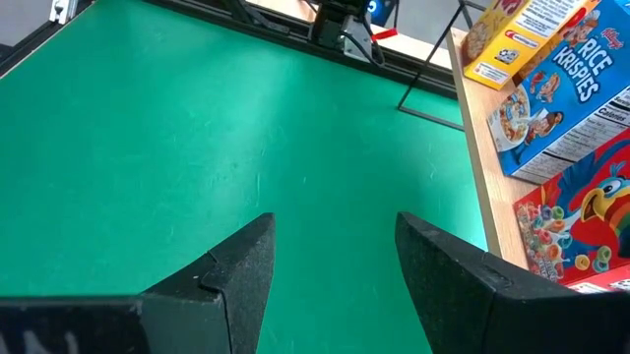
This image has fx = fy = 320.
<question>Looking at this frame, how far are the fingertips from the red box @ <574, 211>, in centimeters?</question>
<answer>17.4</answer>
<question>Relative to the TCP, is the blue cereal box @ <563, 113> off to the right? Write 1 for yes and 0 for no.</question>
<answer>1</answer>
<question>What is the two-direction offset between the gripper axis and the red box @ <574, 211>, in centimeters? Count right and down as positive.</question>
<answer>[+15.1, +3.3]</answer>
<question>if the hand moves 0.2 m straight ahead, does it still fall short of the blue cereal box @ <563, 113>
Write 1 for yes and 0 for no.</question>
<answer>0</answer>
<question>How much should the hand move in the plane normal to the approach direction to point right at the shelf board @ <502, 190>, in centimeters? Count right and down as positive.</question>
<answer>[+14.2, +4.4]</answer>
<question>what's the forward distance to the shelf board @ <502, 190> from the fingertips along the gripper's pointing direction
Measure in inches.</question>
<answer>5.5</answer>
